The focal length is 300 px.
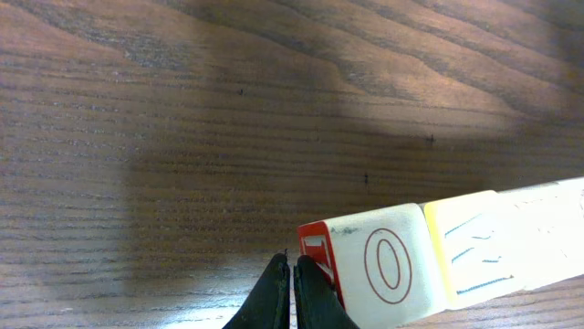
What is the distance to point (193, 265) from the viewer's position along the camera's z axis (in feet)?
0.35

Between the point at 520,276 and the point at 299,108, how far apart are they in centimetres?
9.1

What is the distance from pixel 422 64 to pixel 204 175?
0.354ft

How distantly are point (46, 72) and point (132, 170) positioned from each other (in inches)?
1.58

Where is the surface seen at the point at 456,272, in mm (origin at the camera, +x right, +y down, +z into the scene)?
(44, 30, 81)

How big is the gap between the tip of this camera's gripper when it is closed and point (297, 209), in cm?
2.8

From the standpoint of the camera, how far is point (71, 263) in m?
0.10

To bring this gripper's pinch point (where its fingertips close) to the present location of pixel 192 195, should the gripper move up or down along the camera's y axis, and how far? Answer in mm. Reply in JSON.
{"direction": "up", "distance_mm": 23}

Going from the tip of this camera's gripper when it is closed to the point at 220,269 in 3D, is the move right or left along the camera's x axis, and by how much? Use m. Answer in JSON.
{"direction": "left", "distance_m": 0.027}

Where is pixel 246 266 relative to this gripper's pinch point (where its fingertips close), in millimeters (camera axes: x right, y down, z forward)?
(-17, 5, 18)

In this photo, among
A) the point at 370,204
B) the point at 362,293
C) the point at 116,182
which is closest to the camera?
the point at 362,293

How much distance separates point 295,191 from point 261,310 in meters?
0.06

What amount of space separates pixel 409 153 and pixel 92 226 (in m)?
0.13

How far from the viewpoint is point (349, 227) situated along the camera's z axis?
76 mm

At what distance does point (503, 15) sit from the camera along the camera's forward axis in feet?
0.49

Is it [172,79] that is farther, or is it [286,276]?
[172,79]

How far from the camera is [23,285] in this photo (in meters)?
0.09

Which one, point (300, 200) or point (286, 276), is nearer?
point (286, 276)

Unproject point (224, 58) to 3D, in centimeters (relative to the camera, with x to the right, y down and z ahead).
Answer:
(-2.6, -4.0, 11.0)

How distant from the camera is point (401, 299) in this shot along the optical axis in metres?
0.07

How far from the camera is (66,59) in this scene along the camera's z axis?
9.6 centimetres

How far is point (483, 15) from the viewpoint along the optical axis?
147 millimetres

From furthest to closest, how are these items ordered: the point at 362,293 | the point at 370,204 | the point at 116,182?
the point at 370,204, the point at 116,182, the point at 362,293

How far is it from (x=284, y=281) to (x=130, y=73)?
8.5cm

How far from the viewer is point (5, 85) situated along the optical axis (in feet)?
0.30

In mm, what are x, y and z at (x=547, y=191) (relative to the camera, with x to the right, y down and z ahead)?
(83, 9, 96)
